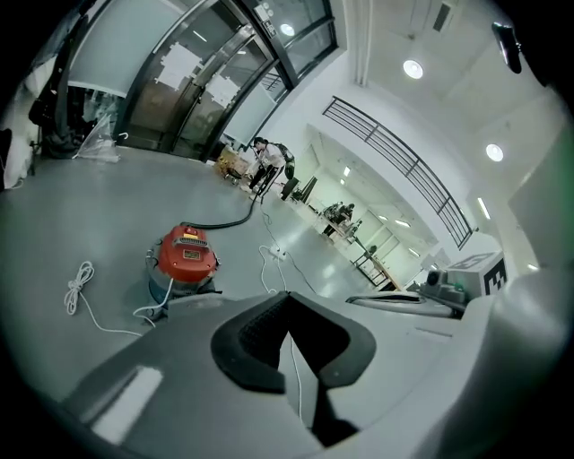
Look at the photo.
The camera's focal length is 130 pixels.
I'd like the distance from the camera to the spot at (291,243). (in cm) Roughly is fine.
I'd say 222 cm.
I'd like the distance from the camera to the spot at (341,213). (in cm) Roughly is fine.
I'd say 407 cm.
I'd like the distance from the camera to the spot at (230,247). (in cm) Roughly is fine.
I'd say 123 cm.
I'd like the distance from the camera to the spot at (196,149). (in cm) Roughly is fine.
I'd say 209 cm.
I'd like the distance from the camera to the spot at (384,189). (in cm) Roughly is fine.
I'd say 402 cm.
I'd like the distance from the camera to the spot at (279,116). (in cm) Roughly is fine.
I'd say 275 cm.
